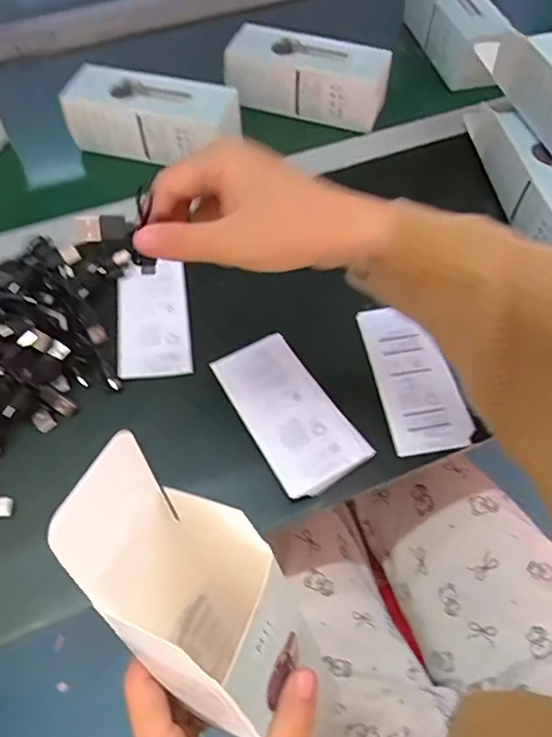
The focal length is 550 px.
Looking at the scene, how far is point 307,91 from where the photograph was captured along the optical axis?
566 millimetres

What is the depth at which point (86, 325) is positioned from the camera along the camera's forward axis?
43.7cm

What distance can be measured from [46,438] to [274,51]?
0.44 meters

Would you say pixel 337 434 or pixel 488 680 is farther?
pixel 488 680

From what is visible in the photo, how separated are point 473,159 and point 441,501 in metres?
0.33

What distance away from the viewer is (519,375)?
31.4cm

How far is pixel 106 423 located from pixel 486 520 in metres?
0.35

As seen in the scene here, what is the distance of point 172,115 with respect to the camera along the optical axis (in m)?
0.52

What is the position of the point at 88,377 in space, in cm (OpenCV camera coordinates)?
(-14.5, 0.7, 42.2)

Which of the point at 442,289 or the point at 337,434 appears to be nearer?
the point at 442,289

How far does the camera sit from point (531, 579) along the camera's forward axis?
18.74 inches

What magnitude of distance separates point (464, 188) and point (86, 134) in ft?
1.26

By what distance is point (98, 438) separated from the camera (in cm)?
41.4

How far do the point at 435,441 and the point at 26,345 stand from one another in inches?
11.88

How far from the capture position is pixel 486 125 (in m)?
0.51

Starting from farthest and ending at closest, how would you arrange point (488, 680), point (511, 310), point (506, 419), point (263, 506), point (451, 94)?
point (451, 94)
point (488, 680)
point (263, 506)
point (506, 419)
point (511, 310)

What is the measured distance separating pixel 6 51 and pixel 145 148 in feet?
0.97

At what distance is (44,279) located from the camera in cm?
44.0

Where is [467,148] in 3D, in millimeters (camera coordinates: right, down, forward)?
(190, -218, 543)

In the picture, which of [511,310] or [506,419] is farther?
[506,419]

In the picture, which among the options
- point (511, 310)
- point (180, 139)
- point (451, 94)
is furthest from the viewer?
point (451, 94)

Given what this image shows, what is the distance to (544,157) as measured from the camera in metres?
0.47

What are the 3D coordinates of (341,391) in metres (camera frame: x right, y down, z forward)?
(0.050, 0.017, 0.421)
